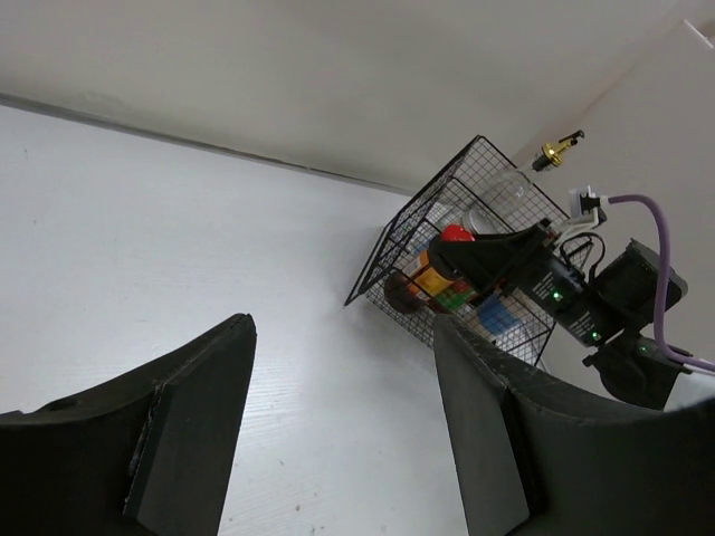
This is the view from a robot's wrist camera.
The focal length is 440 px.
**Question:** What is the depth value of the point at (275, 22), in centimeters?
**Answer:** 53.5

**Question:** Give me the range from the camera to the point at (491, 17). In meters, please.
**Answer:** 0.628

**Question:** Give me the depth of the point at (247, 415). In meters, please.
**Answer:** 0.464

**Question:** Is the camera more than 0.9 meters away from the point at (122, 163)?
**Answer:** No

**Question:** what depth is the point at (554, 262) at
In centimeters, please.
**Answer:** 47.2

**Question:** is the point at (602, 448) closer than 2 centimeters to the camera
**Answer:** No

